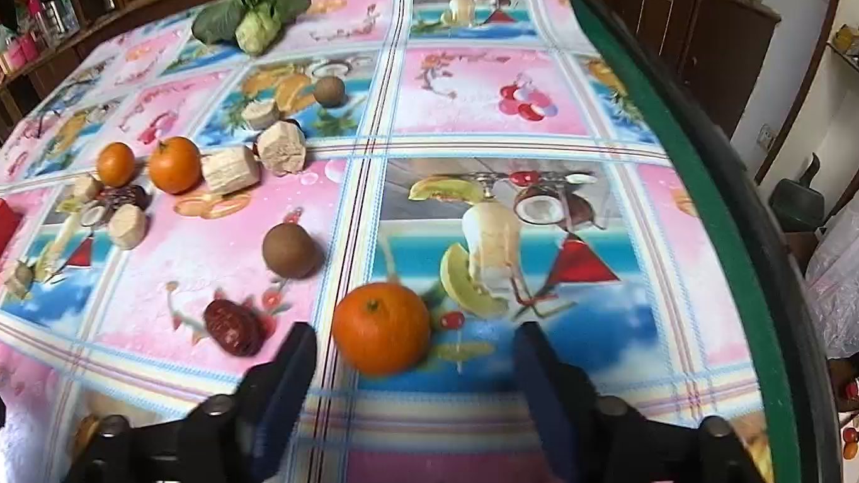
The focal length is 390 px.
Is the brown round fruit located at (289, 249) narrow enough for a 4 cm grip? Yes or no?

Yes.

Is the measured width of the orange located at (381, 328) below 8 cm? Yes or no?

Yes.

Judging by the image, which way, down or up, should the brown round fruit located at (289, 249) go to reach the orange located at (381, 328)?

Down.

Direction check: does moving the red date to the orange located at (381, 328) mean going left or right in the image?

Right.

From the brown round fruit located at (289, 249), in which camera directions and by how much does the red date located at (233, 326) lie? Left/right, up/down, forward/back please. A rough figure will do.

2 cm left, 3 cm down, 2 cm back.

